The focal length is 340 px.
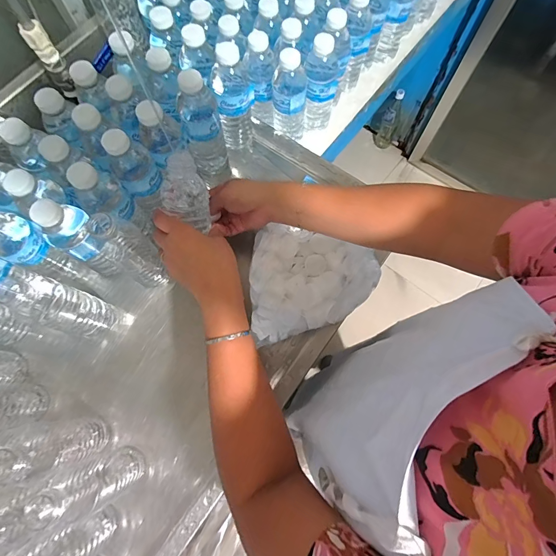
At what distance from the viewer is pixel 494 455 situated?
0.601 ft

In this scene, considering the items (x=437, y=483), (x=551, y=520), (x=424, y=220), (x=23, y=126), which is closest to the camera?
(x=551, y=520)

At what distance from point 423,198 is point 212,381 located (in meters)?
0.297

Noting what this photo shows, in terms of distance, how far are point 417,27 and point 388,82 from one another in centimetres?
14.4

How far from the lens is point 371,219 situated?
15.54 inches

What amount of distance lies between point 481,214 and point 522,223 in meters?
0.056

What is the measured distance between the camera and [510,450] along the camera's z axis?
0.595 feet

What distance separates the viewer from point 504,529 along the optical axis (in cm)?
15.7

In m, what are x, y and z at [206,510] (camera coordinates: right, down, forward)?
(-0.095, 0.308, 0.450)

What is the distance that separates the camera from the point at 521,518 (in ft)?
0.509

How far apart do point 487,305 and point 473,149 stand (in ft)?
6.379

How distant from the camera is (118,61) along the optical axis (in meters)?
0.497

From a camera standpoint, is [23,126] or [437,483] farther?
[23,126]

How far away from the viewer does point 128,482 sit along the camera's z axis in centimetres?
46.0

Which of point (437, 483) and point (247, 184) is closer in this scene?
point (437, 483)

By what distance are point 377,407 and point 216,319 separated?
18.2 cm

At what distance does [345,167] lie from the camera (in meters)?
1.625

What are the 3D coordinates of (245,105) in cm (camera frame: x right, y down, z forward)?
(-5.0, -26.4, 52.3)

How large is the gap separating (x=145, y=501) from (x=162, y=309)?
0.882 feet

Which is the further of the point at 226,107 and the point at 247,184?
the point at 226,107

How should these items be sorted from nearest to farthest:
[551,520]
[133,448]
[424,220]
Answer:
[551,520], [424,220], [133,448]

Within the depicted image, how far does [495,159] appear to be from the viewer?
5.949ft

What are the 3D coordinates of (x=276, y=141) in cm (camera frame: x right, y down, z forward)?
(-0.2, -24.7, 61.5)
